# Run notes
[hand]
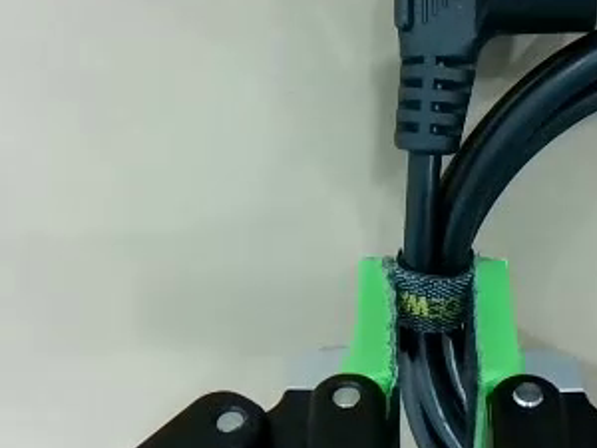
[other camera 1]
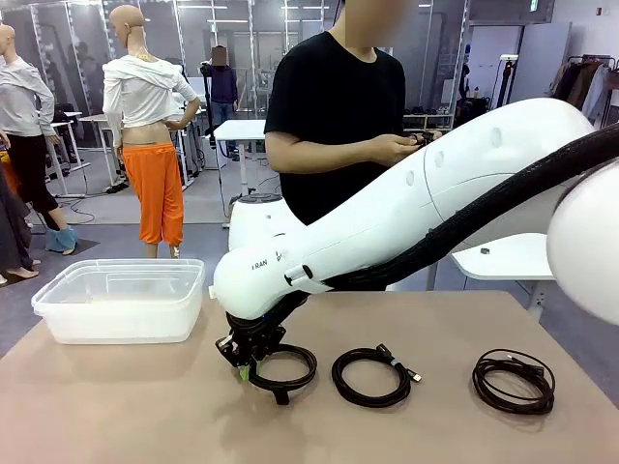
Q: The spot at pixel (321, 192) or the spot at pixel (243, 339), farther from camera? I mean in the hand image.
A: spot at pixel (243, 339)
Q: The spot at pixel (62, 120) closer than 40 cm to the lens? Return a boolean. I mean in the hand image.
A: True
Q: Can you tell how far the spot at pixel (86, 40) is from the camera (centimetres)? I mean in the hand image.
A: 17.5
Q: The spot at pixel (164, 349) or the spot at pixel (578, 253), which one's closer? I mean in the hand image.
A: spot at pixel (578, 253)
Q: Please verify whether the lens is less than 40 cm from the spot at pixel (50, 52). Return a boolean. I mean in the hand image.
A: True
